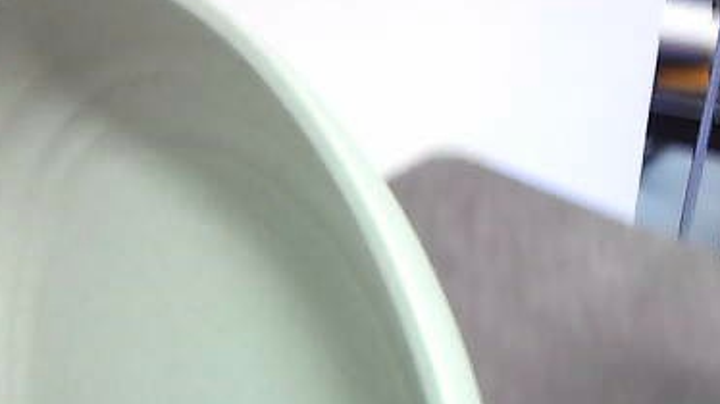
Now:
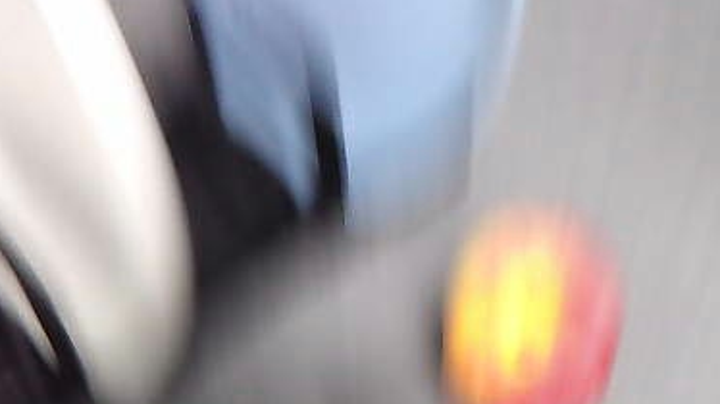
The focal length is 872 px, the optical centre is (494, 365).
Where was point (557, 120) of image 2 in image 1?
out of view
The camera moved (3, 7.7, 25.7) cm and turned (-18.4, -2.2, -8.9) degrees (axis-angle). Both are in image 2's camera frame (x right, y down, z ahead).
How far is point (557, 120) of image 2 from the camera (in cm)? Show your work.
Same point in image 1: out of view, so can't triangulate
Depth by eye: about 46.6 cm
